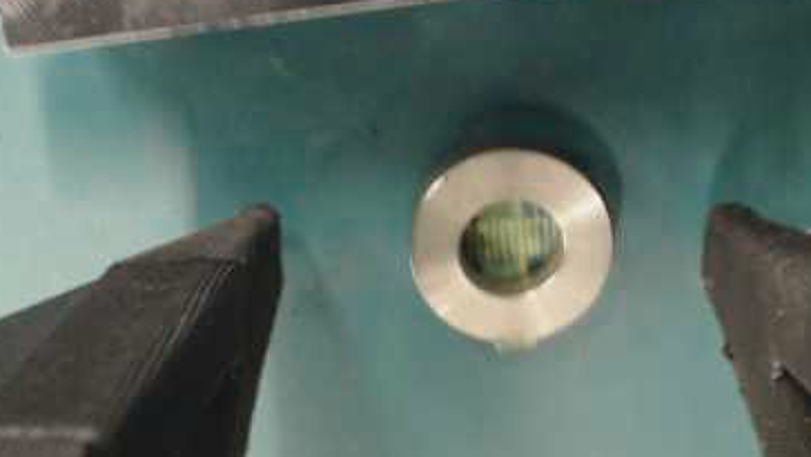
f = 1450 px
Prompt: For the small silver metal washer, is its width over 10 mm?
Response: yes

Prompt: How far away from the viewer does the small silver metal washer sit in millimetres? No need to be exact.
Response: around 169 mm

